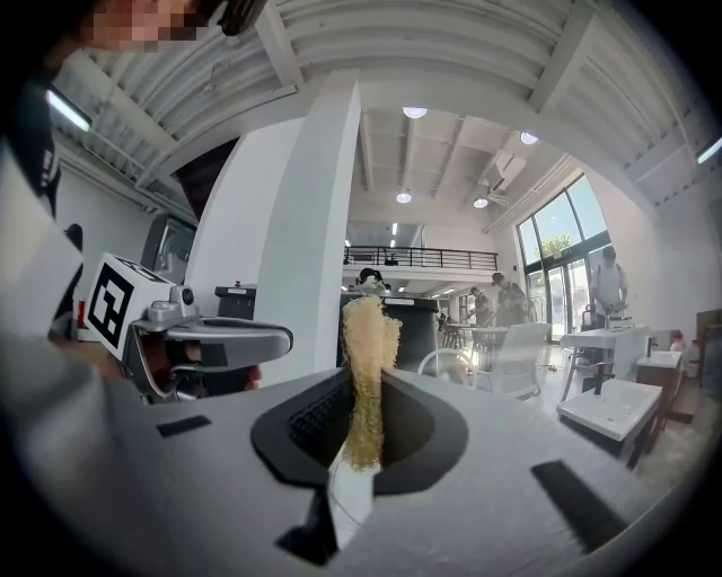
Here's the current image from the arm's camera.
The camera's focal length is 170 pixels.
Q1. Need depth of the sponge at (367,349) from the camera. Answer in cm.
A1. 9.4 centimeters

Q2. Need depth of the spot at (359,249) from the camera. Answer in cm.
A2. 699.1 centimeters

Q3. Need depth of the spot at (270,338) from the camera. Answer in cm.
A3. 12.0 centimeters

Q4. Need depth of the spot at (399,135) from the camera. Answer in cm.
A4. 419.4 centimeters

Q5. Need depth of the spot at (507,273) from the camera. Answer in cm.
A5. 551.1 centimeters

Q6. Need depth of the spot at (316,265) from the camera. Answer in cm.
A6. 45.9 centimeters

